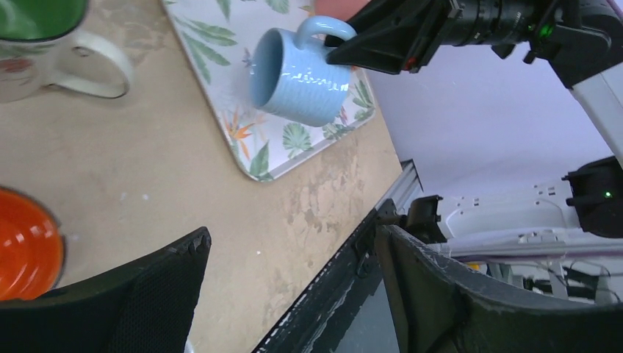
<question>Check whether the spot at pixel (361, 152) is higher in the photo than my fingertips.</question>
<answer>Yes.</answer>
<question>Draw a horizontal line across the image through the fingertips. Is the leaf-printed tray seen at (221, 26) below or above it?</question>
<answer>Above.</answer>
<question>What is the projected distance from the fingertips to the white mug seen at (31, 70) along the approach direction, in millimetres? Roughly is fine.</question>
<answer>129 mm.</answer>
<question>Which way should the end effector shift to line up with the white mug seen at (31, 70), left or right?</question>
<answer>Left.</answer>
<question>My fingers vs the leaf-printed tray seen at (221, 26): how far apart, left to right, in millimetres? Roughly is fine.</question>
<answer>Left by 127 mm.</answer>
